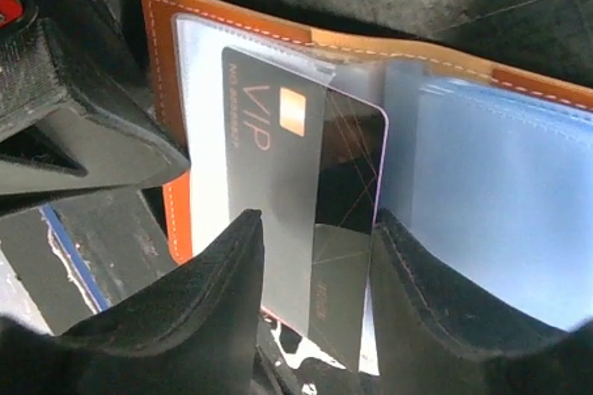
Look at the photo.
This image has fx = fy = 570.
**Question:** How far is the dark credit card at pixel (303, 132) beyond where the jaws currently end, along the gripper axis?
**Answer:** In the pointing direction, the distance still to close between the jaws and the dark credit card at pixel (303, 132) is 0.7 in.

